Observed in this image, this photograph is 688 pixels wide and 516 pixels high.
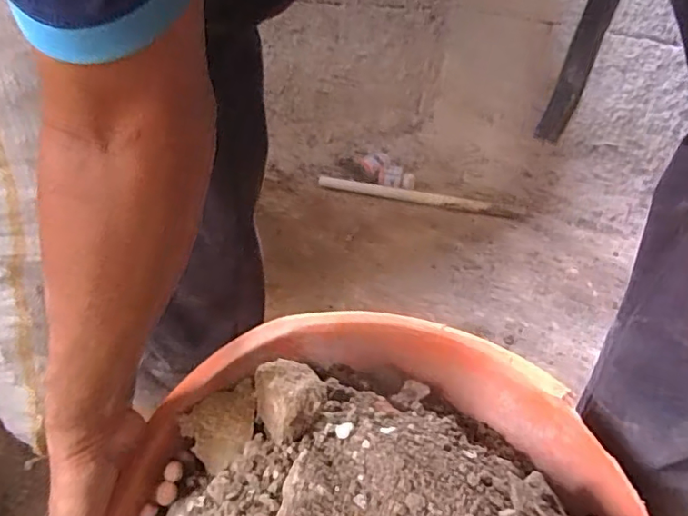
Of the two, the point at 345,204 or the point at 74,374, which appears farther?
the point at 345,204

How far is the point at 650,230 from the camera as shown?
468 mm

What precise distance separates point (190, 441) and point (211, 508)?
0.06m

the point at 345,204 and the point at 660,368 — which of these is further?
the point at 345,204

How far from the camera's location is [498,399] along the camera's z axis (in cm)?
53.5

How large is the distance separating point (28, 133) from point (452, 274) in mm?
738

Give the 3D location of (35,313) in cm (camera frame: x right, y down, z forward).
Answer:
(-31.2, 5.7, 54.8)

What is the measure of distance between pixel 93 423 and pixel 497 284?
77.9cm

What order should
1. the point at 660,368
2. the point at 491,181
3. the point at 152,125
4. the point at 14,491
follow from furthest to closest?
the point at 491,181, the point at 14,491, the point at 660,368, the point at 152,125

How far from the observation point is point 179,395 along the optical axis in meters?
0.49

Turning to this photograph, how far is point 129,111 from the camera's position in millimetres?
279

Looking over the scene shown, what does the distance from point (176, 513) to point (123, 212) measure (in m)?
0.27

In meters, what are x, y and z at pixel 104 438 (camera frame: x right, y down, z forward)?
(-0.181, 0.136, 0.409)

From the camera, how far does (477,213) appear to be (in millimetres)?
1235

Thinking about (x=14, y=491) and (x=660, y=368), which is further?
(x=14, y=491)

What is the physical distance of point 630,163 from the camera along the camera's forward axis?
1.14 meters

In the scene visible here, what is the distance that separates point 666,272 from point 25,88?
566 millimetres

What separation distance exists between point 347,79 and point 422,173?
0.32 meters

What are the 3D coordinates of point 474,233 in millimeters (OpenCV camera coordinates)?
(278, -51, 1168)

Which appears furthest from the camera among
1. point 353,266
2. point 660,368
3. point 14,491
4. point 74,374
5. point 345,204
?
point 345,204

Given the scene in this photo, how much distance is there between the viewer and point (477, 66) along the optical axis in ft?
4.70

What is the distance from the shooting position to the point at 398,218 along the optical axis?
1200 millimetres

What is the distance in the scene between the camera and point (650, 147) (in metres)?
1.10
